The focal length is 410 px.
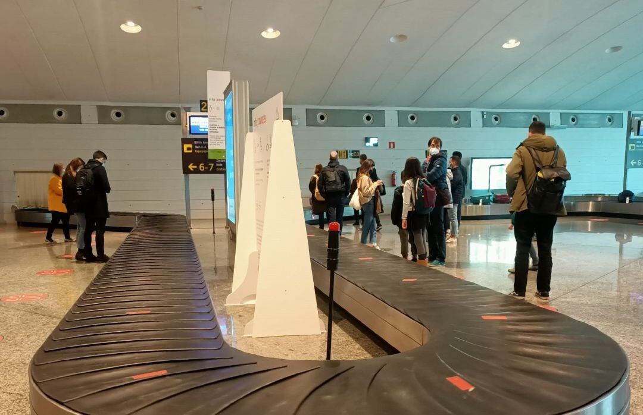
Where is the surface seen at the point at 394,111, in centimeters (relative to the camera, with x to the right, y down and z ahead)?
(262, -346, 1476)

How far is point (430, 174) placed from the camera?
5.83m

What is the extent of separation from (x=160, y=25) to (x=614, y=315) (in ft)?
32.2

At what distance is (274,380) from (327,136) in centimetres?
1296

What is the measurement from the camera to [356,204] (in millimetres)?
6824

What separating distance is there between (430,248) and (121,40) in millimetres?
8659

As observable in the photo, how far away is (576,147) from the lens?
635 inches

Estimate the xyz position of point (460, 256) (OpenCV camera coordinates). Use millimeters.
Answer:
(2224, 786, 6562)

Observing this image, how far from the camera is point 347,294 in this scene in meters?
3.62

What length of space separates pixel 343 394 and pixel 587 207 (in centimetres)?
1395

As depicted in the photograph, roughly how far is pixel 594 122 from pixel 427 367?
18174 millimetres

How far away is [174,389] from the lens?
1.65 meters

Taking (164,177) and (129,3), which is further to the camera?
(164,177)

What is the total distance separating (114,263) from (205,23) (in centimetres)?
688

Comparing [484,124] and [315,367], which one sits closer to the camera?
[315,367]

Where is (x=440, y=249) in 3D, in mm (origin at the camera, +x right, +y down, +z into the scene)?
(1719, 604, 5906)

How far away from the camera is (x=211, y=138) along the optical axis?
303 inches

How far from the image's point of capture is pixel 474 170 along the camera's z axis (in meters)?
15.2

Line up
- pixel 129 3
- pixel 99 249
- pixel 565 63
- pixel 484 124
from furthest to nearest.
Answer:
pixel 484 124
pixel 565 63
pixel 129 3
pixel 99 249

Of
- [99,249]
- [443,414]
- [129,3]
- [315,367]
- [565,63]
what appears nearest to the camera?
[443,414]

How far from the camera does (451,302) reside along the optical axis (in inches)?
117

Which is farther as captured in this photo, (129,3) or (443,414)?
(129,3)

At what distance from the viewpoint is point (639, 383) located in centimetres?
244
